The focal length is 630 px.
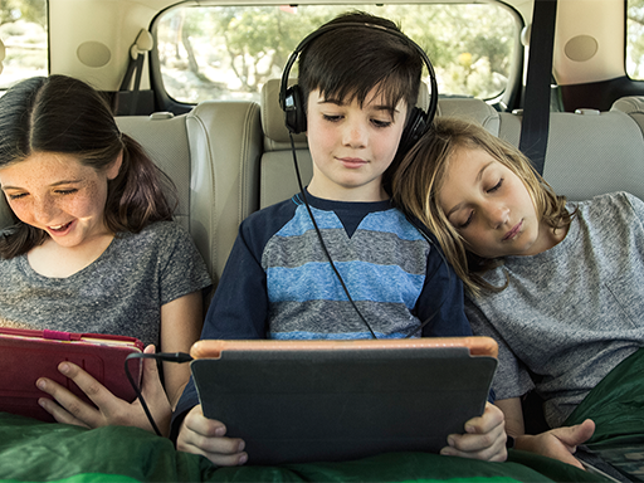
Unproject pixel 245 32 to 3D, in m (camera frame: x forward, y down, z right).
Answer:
(2.62, -0.87, -0.31)

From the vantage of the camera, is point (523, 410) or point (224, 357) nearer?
point (224, 357)

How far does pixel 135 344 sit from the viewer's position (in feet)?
3.08

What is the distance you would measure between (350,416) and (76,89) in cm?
91

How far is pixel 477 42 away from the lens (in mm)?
2649

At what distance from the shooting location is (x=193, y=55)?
275cm

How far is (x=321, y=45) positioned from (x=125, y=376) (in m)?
0.65

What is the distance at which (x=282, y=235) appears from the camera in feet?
3.86

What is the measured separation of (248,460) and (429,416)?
0.84ft

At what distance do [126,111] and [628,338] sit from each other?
6.93ft

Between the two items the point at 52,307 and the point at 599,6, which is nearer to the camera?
the point at 52,307

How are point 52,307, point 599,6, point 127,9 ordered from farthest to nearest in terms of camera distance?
point 127,9 > point 599,6 > point 52,307

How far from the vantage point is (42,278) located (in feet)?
4.22

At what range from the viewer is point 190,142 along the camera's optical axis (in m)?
1.58

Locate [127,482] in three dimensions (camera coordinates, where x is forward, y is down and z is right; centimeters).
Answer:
(74, 28, -23)

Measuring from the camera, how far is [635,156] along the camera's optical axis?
157cm

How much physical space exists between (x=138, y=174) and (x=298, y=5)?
1417 mm

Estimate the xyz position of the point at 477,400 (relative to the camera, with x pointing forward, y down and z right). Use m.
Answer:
(0.78, 0.20, 0.19)

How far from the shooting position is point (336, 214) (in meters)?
1.18

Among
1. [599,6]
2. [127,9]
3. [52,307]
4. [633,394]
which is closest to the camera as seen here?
[633,394]

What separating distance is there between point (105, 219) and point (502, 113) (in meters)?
1.01

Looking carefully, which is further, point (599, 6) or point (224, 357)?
point (599, 6)

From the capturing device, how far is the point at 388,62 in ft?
3.60
